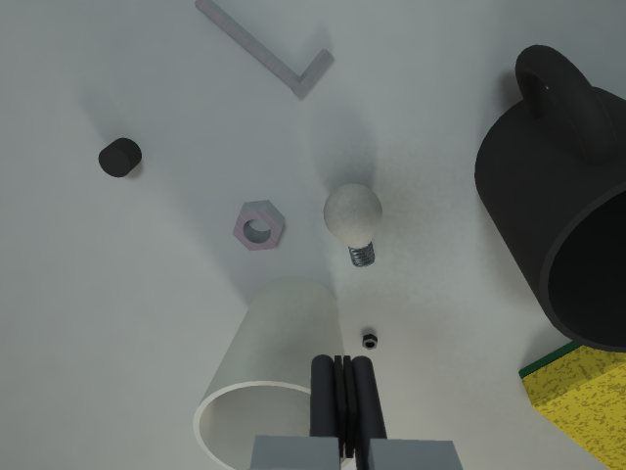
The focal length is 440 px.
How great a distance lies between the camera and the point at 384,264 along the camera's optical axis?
0.275 meters

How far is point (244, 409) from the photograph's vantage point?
26.0 centimetres

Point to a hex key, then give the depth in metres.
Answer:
(264, 54), 0.209 metres

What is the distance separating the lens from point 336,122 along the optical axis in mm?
230

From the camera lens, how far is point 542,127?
18.8 centimetres

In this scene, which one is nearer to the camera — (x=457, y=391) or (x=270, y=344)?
(x=270, y=344)

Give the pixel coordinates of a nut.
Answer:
[253, 235]

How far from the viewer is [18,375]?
35.8 centimetres

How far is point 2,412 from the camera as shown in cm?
38.7

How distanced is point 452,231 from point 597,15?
0.405 ft

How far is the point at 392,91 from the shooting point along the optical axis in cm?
22.0

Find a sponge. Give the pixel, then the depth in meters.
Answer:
[583,398], 0.280 meters

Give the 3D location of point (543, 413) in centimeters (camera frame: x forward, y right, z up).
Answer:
(29.0, 15.3, -11.8)

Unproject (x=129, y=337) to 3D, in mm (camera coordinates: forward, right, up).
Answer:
(326, -136, -76)

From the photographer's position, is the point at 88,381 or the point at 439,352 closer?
the point at 439,352

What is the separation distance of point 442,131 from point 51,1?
0.663 ft

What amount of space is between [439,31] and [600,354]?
0.220 m

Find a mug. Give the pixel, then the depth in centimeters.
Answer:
[558, 192], 15.6 centimeters

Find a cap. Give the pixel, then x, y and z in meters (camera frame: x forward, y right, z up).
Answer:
(119, 157), at (0.233, -0.102, 0.041)

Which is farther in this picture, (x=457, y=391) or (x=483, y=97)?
(x=457, y=391)

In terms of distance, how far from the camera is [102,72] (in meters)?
0.226

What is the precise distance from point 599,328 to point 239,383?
0.155m

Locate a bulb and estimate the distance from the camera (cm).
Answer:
(354, 220), 22.4 cm
